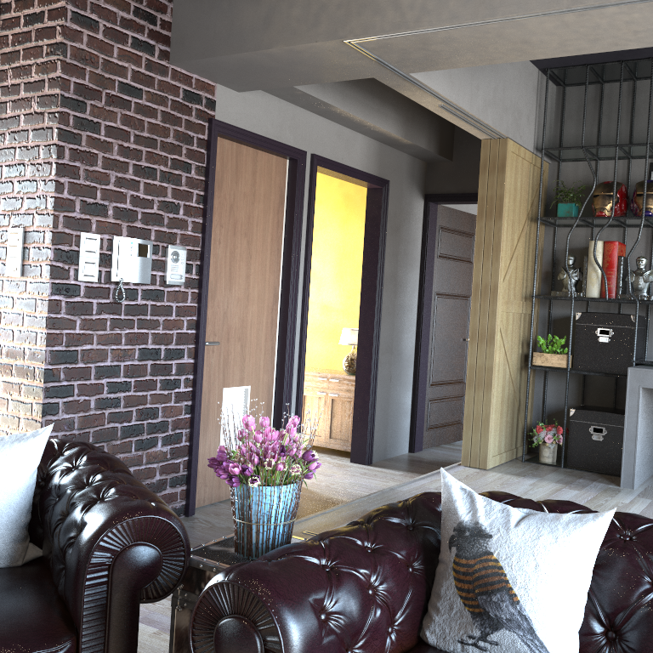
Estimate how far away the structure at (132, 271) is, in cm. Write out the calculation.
Edge pixels: (123, 236), (120, 302)
Real span ≈ 37.7 cm
Span in the image = √((123 − 120)² + (302 − 236)²) = 66 px
Focal length ≈ 750 px
Depth = focal length × real span / span in the image = 750 × 37.7 / 66 = 428.4 cm
